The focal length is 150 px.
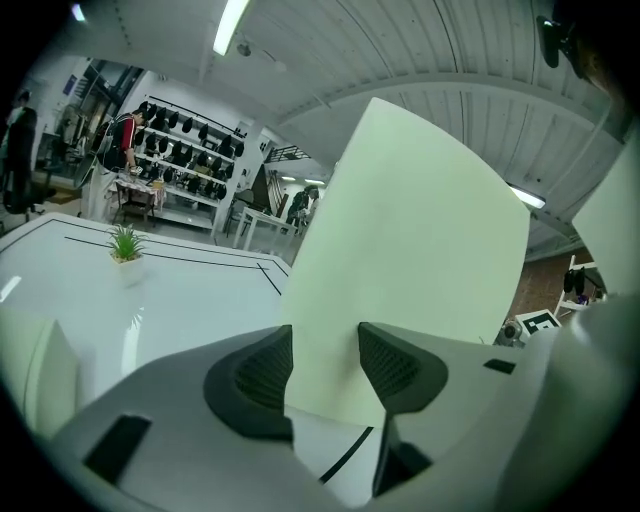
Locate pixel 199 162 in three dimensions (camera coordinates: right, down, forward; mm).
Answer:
(-2030, -1479, 1871)

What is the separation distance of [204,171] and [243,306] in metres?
2.982

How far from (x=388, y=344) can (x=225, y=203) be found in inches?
136.98

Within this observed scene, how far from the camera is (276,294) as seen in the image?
347mm

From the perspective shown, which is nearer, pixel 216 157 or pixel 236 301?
pixel 236 301

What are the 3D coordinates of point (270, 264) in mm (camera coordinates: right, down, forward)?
(-174, 44, 492)

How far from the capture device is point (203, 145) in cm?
182.3

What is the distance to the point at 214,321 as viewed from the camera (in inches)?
7.69

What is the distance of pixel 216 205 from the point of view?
242.0 cm

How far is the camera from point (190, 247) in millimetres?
344

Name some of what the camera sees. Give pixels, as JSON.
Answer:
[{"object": "slab", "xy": [420, 250]}]

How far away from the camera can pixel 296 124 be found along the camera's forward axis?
281.9 centimetres

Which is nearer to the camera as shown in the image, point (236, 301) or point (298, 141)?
point (236, 301)

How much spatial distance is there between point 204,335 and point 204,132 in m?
3.080

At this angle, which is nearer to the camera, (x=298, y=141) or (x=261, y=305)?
(x=261, y=305)

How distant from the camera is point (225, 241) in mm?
2578

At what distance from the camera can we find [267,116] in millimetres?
2558

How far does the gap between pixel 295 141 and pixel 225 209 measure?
7.812 feet
